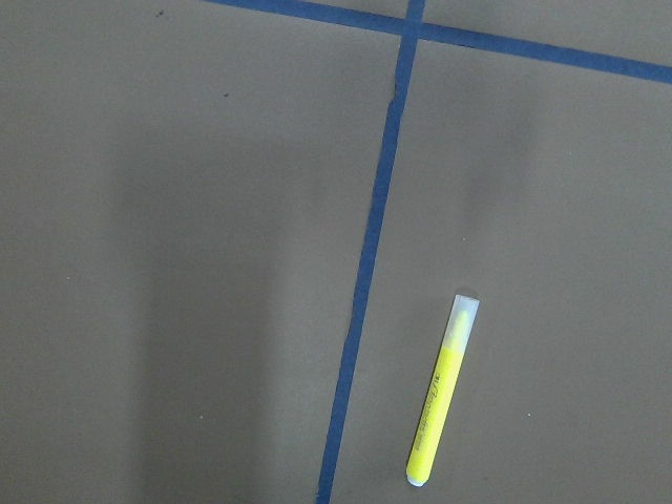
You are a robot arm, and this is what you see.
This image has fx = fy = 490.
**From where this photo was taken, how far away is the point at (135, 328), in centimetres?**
Around 33.0 centimetres.

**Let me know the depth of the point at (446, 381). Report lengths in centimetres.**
Around 32.6 centimetres.

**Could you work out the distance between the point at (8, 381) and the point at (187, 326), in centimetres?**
Around 13.3 centimetres.

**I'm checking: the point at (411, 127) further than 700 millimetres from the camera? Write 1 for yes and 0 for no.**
0

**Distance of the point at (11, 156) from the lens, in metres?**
Around 0.320 metres.

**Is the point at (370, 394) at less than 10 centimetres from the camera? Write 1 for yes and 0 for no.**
0

